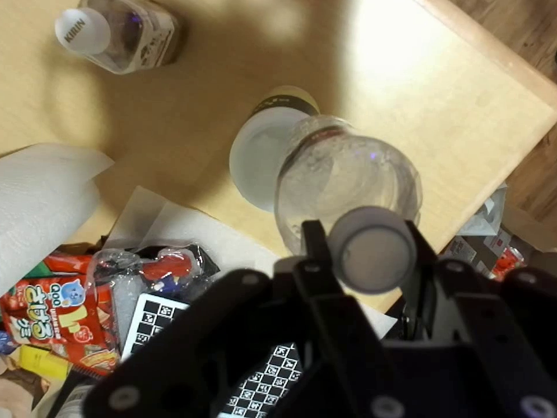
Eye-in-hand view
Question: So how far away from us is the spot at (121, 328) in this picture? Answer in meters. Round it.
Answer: approximately 0.60 metres

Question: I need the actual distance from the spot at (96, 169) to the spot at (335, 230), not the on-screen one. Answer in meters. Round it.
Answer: approximately 0.45 metres

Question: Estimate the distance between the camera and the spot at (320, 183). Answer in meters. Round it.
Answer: approximately 0.20 metres

